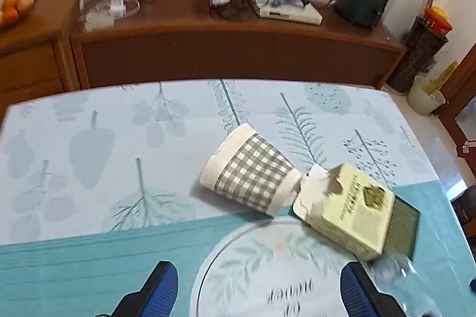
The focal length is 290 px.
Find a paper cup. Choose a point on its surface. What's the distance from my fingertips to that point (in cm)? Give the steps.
Where the fingertips would meet: at (255, 268), depth ≈ 13.1 cm
Paper cup: at (247, 169), depth ≈ 27.9 cm
Ahead = object depth − fingertip depth = 27.9 − 13.1 = 14.8 cm
Right of the fingertips ≈ -0.8 cm
Down from the fingertips ≈ -5.8 cm
Total distance = √(ahead² + right² + down²) = √(14.8² + (-0.8)² + (-5.8)²) = 15.9 cm
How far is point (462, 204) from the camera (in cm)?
109.1
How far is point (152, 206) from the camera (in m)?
0.280
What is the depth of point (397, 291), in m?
0.297
